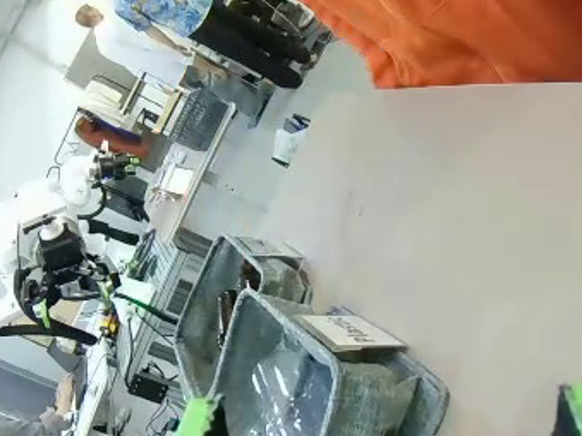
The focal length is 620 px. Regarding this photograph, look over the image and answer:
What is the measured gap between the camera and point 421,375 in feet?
1.821

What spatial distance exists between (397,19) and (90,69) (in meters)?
6.117

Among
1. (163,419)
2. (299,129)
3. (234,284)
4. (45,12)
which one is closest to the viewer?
(234,284)

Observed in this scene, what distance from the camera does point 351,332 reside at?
63.0 centimetres

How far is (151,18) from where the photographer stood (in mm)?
4449

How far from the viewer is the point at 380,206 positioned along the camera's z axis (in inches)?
30.66

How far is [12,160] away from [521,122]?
6259 mm

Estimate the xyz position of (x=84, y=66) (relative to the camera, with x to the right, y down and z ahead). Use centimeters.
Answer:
(-221.9, -159.5, 622.0)

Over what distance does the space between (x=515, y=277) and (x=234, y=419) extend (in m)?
0.417

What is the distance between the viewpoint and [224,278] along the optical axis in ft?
3.540

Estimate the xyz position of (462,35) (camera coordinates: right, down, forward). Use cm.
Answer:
(20.8, -22.8, 72.2)

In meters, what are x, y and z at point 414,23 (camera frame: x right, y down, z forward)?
(0.151, -0.247, 0.742)

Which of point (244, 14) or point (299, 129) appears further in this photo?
point (244, 14)

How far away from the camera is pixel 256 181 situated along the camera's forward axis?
170.73 inches

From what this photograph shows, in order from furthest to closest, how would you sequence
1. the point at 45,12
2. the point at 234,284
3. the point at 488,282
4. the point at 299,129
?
the point at 45,12, the point at 299,129, the point at 234,284, the point at 488,282

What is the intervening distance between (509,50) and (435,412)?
0.453 meters

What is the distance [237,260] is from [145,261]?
1.723 metres

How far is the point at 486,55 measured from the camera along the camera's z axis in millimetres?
741

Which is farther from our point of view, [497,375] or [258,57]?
[258,57]

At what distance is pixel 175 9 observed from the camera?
176.39 inches

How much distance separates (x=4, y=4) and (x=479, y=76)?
5548mm

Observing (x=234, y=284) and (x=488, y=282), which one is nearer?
(x=488, y=282)

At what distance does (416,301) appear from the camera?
62.5 cm
